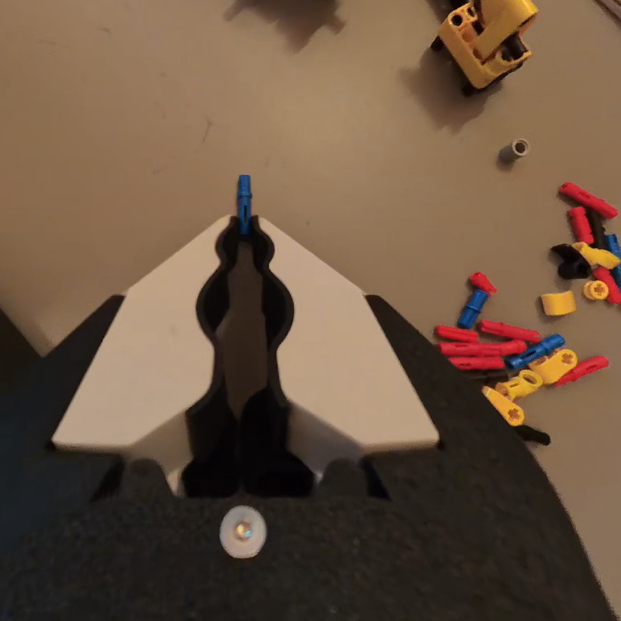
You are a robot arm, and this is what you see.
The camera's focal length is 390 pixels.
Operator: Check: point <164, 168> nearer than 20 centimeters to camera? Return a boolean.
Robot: True
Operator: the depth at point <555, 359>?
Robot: 17.0 centimeters
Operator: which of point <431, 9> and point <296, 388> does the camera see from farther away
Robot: Point <431, 9>
